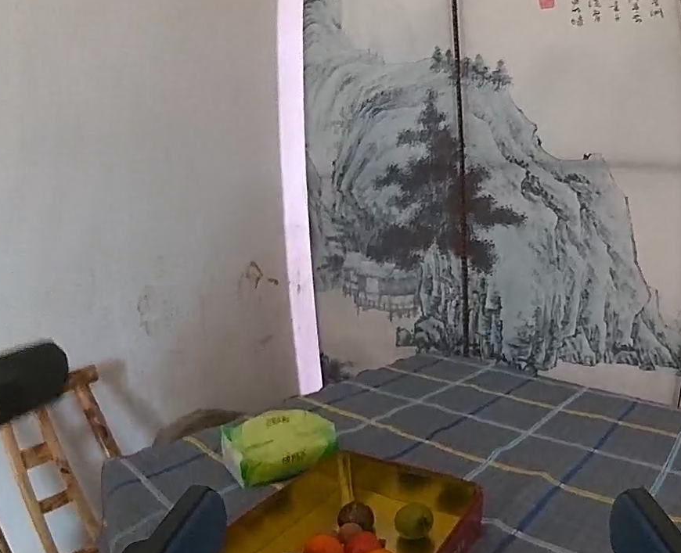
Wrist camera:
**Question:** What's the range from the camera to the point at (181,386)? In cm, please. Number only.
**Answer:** 121.8

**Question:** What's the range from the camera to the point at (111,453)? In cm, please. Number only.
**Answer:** 89.0

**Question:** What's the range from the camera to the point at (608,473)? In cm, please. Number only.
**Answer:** 48.5

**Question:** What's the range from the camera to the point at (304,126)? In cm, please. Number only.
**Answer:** 133.2

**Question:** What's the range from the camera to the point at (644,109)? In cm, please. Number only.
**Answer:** 73.6

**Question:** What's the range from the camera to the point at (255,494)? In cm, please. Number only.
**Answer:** 49.8

